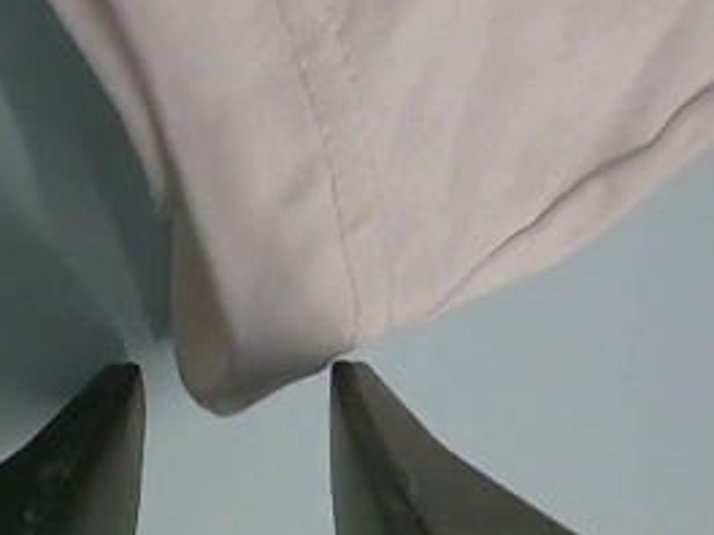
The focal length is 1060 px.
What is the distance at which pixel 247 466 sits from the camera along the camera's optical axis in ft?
0.58

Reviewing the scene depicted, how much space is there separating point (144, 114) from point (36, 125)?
0.01m

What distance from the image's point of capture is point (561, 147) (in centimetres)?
17.1

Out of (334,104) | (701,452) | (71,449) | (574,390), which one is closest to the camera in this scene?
(71,449)

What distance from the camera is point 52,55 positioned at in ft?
0.39

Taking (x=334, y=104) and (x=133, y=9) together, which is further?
(x=334, y=104)

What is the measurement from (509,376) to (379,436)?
9.3cm

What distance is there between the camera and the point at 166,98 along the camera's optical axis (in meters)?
0.12

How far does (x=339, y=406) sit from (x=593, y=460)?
0.370 ft

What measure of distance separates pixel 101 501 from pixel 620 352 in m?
0.14

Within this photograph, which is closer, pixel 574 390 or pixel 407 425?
pixel 407 425

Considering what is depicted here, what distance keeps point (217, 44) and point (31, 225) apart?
0.111ft

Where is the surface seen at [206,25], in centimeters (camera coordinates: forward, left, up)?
(11.8, 1.7, 2.7)

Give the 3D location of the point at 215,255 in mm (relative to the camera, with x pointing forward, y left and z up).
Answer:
(131, 18, 2)

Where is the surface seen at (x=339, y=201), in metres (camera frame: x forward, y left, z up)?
(0.140, 0.003, 0.009)

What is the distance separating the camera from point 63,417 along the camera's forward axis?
0.12m

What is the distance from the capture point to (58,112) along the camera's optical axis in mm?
124

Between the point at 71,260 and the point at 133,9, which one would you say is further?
the point at 71,260

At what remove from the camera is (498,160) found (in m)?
0.16

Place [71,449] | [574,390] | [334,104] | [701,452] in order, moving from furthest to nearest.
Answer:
[701,452] > [574,390] > [334,104] > [71,449]

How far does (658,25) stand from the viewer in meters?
0.17

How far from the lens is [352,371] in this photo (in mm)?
142

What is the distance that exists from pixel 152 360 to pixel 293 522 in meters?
0.05
